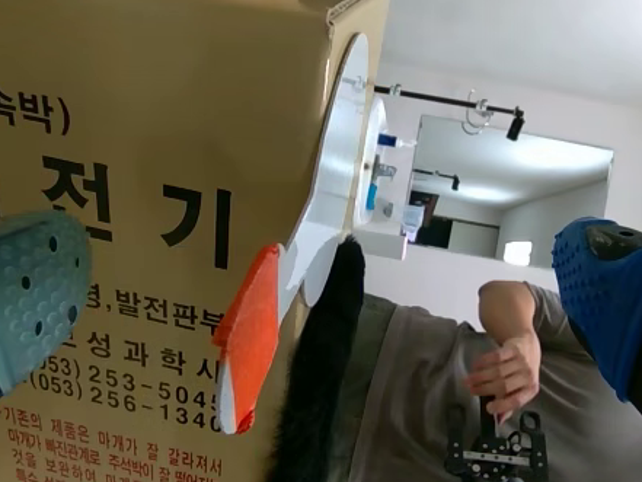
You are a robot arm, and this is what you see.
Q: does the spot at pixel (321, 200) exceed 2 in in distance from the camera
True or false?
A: True.
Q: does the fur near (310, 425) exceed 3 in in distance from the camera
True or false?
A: True.
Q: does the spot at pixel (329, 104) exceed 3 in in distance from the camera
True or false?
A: True.
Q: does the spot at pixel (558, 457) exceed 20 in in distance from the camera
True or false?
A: True.
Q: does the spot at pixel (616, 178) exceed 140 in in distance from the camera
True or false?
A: False.
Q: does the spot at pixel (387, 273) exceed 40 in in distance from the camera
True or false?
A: True.
